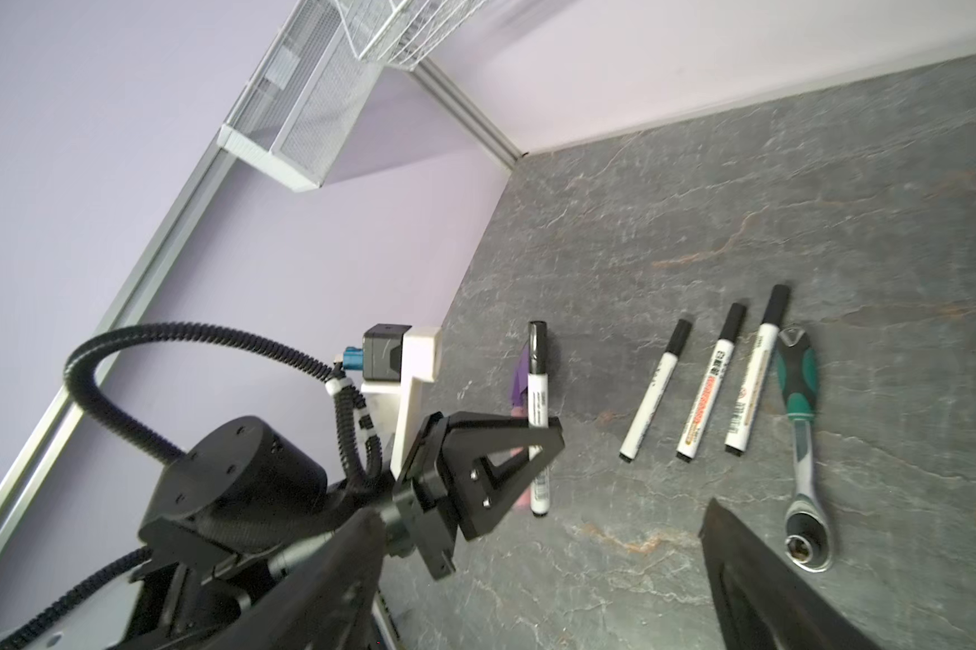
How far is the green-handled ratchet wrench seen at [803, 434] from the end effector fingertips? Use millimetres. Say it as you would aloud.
Two hundred fifty-six millimetres.
